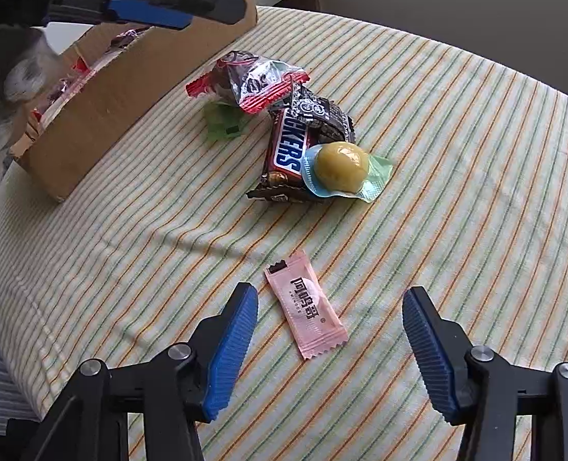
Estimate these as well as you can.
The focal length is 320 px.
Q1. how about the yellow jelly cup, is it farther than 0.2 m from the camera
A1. no

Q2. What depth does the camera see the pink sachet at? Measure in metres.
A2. 0.135

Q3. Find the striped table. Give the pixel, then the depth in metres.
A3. (530, 194), 0.131 m

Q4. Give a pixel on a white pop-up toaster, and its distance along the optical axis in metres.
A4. not in frame

